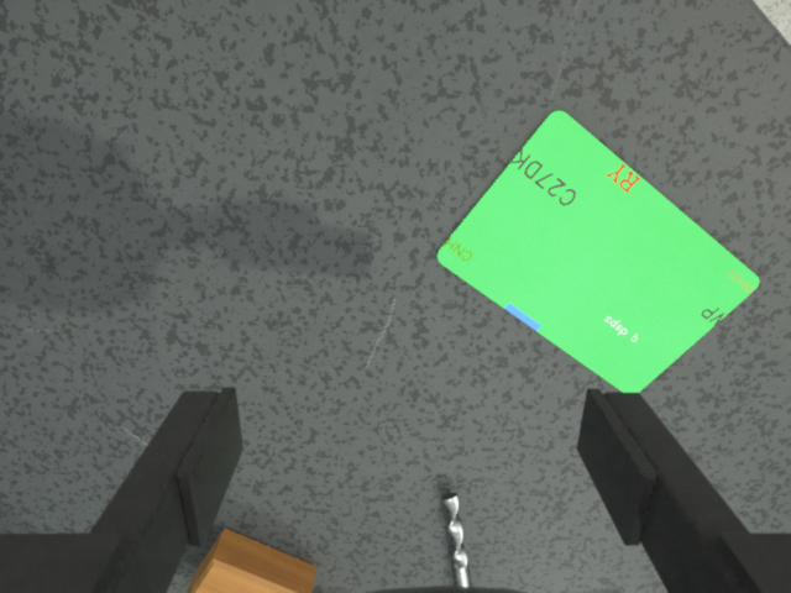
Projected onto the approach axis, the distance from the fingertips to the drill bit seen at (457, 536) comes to 6.7 cm.
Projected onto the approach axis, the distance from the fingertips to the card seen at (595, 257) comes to 6.6 cm.
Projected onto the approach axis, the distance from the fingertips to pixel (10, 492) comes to 7.6 cm.
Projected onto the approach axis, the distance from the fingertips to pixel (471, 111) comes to 6.7 cm.
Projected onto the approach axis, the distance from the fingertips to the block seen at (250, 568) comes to 6.1 cm.
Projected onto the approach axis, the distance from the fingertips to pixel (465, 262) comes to 6.7 cm.
